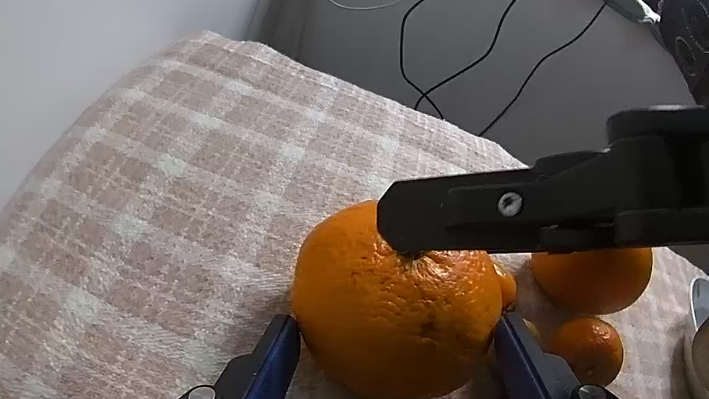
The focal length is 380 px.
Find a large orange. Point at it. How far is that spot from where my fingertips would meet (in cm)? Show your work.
Where the fingertips would meet: at (398, 321), depth ≈ 13.1 cm
Large orange: at (401, 328), depth ≈ 9.6 cm
Ahead = object depth − fingertip depth = 9.6 − 13.1 = -3.5 cm
Right of the fingertips ≈ 0.1 cm
Down from the fingertips ≈ -0.7 cm
Distance = √(ahead² + right² + down²) = √((-3.5)² + 0.1² + (-0.7)²) = 3.6 cm
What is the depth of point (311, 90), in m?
0.241
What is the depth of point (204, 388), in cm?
7.4
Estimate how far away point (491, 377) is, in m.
0.161
